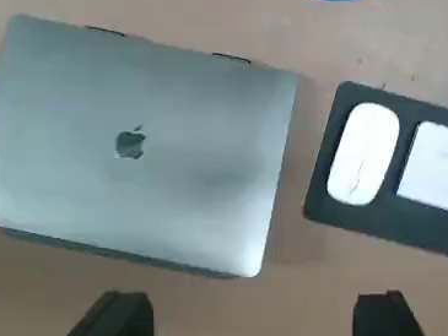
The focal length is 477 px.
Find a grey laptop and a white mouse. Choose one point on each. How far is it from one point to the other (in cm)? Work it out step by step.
Grey laptop: pixel (128, 162), depth ≈ 46.8 cm
White mouse: pixel (362, 154), depth ≈ 49.9 cm
Gap across the image ≈ 23.6 cm
Depth gap = 49.9 - 46.8 = 3.1 cm
Straight-line distance = √(gap across the image² + depth gap²) = √(23.6² + 3.1²) = 23.8 cm
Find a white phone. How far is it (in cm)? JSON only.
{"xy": [441, 168], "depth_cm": 52.4}
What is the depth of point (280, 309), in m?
0.566
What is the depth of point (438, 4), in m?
0.489
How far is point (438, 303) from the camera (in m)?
0.557
